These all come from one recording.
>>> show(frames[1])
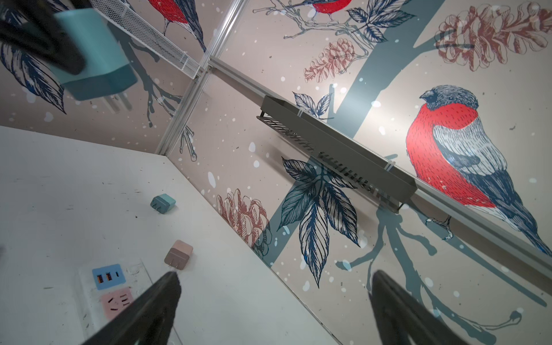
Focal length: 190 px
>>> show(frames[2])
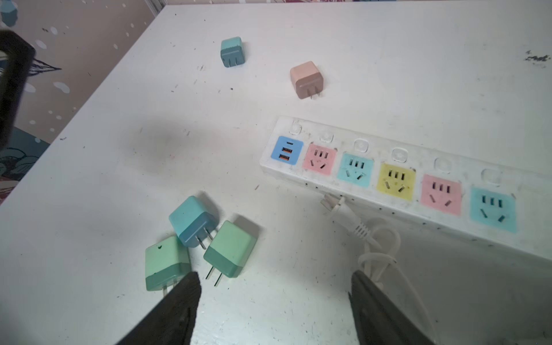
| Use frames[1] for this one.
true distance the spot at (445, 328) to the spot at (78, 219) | 51.2 cm. |
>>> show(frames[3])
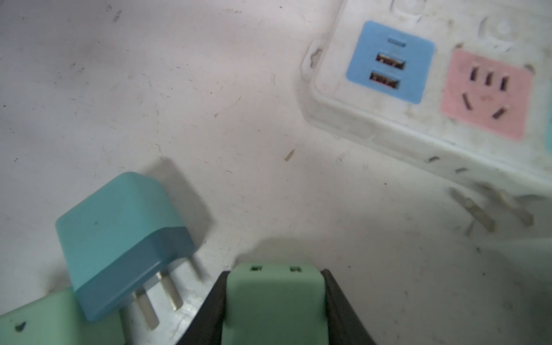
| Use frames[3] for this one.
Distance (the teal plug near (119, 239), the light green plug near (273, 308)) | 6.8 cm. |
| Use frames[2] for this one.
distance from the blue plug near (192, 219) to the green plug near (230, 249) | 6.0 cm. |
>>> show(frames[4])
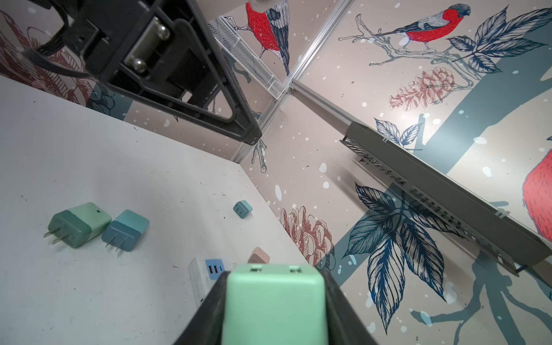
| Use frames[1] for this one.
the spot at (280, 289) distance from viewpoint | 52.6 cm. |
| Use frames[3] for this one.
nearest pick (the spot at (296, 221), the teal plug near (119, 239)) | The teal plug near (119, 239). |
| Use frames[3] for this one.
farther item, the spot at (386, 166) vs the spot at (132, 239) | The spot at (386, 166). |
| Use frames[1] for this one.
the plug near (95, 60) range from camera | 12.4 cm. |
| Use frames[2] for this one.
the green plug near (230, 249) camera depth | 21.1 cm. |
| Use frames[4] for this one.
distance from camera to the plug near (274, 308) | 7.3 cm. |
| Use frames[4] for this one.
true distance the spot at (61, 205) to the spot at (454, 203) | 64.5 cm. |
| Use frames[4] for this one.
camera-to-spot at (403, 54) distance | 64.3 cm. |
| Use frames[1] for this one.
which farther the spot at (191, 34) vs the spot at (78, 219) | The spot at (191, 34). |
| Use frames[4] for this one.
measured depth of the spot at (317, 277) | 7.9 cm. |
